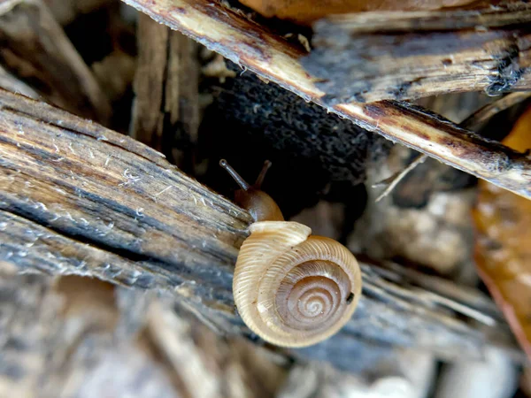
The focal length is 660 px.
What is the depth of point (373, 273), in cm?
7.1
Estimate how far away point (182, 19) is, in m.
0.051
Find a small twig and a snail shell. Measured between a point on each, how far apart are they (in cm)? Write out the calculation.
Small twig: pixel (398, 177), depth ≈ 6.2 cm
Snail shell: pixel (295, 284), depth ≈ 6.0 cm
Difference in the image plane ≈ 1.4 cm
Depth difference = 6.2 - 6.0 = 0.2 cm
Straight-line distance = √(difference in the image plane² + depth difference²) = √(1.4² + 0.2²) = 1.4 cm
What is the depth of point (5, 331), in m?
0.079
